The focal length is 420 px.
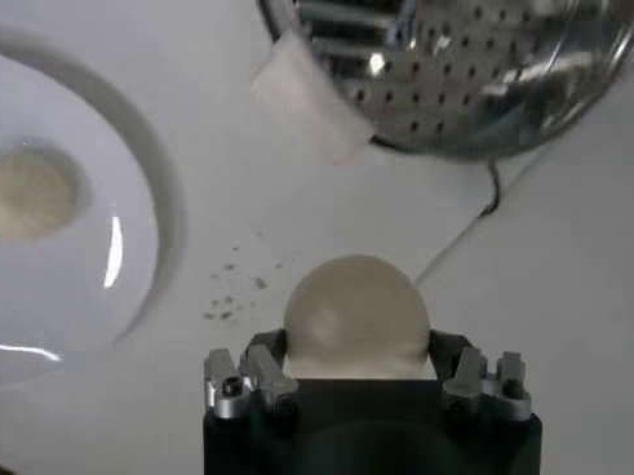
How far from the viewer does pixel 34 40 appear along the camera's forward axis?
39.3 centimetres

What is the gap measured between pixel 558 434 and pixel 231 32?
0.849 metres

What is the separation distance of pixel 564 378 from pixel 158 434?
66.0cm

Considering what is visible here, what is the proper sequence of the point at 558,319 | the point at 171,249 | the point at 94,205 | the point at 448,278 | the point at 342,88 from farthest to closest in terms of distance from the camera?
the point at 558,319
the point at 448,278
the point at 171,249
the point at 94,205
the point at 342,88

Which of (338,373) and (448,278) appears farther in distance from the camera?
(448,278)

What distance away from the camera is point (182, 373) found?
0.519 metres

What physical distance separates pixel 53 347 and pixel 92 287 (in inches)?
3.21

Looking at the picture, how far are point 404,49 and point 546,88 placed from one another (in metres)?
0.136

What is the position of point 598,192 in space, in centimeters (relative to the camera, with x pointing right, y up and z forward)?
(42.6, 6.7, 61.5)

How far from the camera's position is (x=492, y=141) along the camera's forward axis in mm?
358

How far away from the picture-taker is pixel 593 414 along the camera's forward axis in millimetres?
770

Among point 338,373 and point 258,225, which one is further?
point 258,225

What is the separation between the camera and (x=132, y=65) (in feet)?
1.372

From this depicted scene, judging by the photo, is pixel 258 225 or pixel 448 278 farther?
pixel 448 278

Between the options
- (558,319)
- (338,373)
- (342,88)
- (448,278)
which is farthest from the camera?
(558,319)

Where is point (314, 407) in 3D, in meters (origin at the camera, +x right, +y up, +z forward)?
(-0.001, -0.060, 0.150)

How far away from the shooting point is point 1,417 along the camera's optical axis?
48.0 cm

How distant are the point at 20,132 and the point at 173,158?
0.444 ft

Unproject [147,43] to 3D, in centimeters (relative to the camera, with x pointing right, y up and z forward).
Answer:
(-16.3, 18.8, 41.7)

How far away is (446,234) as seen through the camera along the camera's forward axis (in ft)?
1.852

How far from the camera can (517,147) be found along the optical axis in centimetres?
33.9

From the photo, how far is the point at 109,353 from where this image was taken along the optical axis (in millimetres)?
491

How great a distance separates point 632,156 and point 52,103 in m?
0.753
